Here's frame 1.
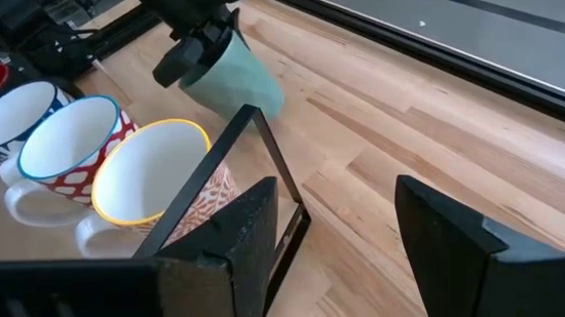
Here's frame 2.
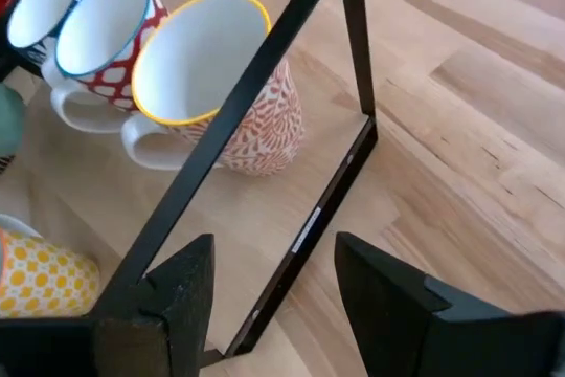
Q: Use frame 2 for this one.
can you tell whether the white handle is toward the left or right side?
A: left
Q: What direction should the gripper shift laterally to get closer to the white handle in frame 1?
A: left
